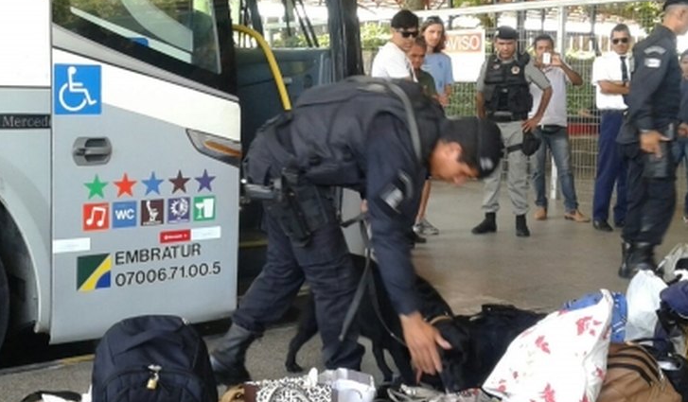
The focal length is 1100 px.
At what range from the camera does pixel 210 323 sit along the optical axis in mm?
6100

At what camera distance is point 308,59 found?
6327mm

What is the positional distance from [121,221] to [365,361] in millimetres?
1416

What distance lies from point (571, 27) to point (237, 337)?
8.61 m

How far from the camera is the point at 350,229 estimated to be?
6.06 metres

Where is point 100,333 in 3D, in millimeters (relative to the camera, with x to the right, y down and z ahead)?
(-1138, 620, 5100)

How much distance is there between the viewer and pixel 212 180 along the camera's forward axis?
17.6 ft

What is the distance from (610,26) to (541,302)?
20.0 feet

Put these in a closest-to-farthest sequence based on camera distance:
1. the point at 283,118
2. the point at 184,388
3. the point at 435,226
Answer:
the point at 184,388
the point at 283,118
the point at 435,226

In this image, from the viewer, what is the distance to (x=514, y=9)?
42.2ft

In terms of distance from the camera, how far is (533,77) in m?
9.86

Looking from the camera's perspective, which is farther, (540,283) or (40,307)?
(540,283)

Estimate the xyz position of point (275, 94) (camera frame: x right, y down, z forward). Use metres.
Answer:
(-0.40, -0.62, 6.42)

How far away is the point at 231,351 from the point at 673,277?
107 inches

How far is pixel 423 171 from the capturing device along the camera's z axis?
3985 mm

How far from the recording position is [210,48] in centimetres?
540

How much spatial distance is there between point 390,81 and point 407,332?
0.98 m

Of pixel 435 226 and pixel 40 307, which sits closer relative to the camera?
pixel 40 307

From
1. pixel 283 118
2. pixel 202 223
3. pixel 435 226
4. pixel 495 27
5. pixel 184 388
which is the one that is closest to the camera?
pixel 184 388

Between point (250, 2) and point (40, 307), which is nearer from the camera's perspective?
point (40, 307)

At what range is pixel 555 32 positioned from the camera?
12.6 m

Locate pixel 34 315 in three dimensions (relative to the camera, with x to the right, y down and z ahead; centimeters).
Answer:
(-144, 53, 509)

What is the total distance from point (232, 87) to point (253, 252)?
3.81 feet
